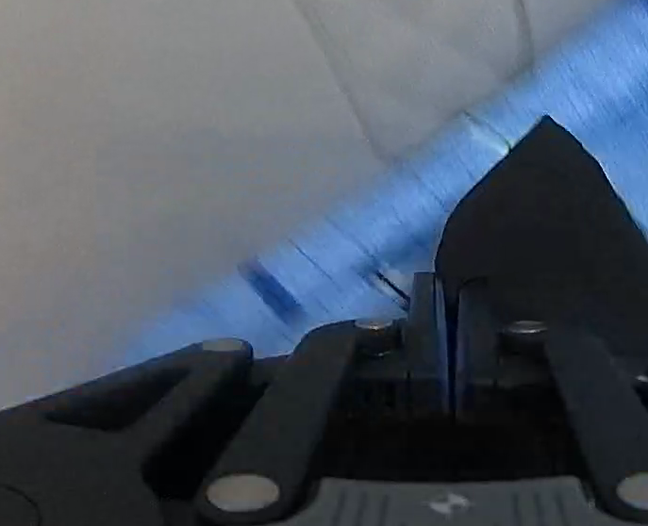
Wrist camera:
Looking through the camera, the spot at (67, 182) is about 0.253 meters away.
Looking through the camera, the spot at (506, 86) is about 0.295 meters away.
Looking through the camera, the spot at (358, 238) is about 0.251 meters away.
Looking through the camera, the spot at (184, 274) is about 0.272 meters away.
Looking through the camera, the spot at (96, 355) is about 0.270 meters away.
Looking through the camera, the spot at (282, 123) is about 0.277 meters away.
